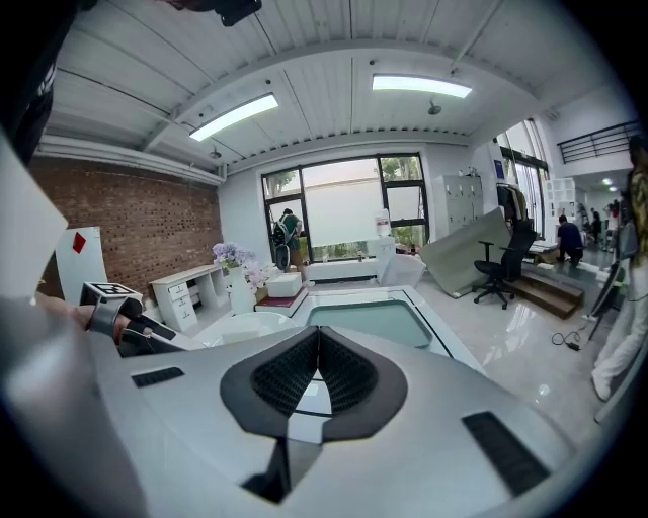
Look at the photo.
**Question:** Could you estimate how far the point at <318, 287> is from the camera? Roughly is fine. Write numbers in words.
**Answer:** Two hundred ninety-one centimetres.

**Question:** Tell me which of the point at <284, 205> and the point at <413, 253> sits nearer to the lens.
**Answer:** The point at <413, 253>.

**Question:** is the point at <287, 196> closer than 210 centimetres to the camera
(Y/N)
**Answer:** N.

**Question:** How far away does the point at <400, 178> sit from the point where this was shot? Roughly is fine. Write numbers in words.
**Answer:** Two hundred eighty-six centimetres.

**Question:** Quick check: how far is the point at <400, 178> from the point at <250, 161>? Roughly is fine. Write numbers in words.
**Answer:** Three hundred twenty-nine centimetres.

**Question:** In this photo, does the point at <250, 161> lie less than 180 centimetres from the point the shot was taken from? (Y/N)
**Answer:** N.

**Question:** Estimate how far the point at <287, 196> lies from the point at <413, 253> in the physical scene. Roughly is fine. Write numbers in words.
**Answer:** Two hundred ninety-nine centimetres.

